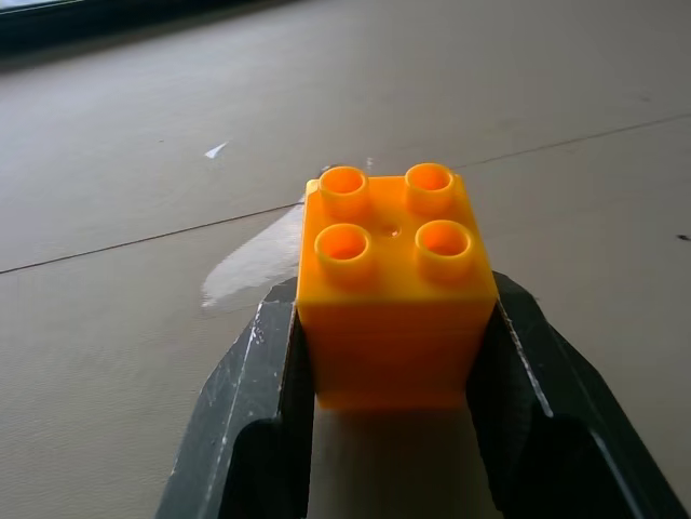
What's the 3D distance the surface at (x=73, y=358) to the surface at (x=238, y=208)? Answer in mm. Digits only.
67

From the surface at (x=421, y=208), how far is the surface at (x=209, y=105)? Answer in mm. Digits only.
160

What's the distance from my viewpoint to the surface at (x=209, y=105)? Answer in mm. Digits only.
203

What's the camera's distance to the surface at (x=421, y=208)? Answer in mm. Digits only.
80

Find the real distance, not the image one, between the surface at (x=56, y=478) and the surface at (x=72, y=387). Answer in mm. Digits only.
22

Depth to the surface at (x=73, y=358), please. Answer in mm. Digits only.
110

